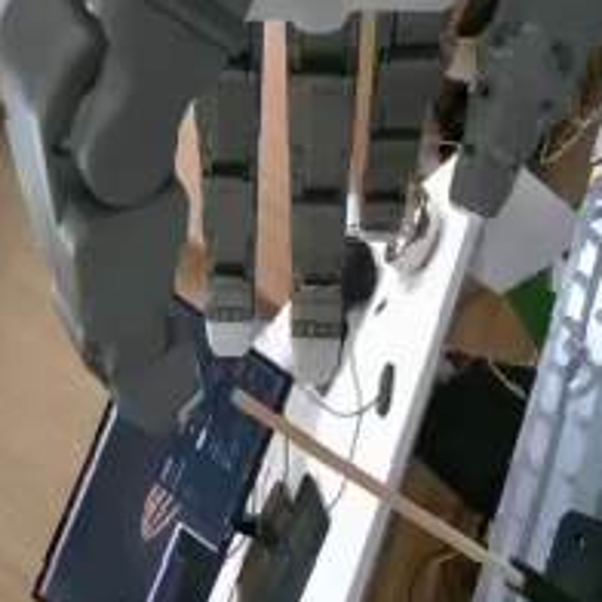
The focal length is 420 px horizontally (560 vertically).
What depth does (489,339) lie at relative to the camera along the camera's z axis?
1650mm

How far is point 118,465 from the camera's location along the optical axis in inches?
33.70

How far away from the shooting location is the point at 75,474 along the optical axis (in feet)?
7.803

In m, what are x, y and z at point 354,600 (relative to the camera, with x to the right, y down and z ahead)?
(0.068, 0.285, 0.523)

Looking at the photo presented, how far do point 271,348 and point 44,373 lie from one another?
2.037 metres

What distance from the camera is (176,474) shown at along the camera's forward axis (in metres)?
0.858

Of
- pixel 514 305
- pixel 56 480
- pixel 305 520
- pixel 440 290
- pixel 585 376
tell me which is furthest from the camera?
pixel 56 480

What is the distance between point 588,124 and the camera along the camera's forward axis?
5.616 feet

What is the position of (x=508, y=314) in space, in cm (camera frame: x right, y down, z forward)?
(78.8, 4.0, 160.1)

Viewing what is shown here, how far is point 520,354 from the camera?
1.456 meters

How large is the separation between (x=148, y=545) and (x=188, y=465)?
0.476 ft

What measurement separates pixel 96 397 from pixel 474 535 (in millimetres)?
2094

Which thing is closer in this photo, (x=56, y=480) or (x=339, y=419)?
(x=339, y=419)

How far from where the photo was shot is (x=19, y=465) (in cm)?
233.3

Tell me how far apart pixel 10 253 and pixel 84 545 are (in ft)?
7.001

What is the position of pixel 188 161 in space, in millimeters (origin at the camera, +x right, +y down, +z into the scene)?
(-664, -623, 2499)

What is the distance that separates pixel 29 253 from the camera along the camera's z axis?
246.9 centimetres

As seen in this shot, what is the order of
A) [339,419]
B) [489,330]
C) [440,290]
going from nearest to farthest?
[440,290] < [339,419] < [489,330]

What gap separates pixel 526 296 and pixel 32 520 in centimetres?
260.1

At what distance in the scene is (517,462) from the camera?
272 millimetres

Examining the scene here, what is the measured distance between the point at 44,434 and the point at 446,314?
251.1 centimetres

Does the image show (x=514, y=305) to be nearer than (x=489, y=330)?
Yes

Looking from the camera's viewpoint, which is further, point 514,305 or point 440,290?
point 514,305
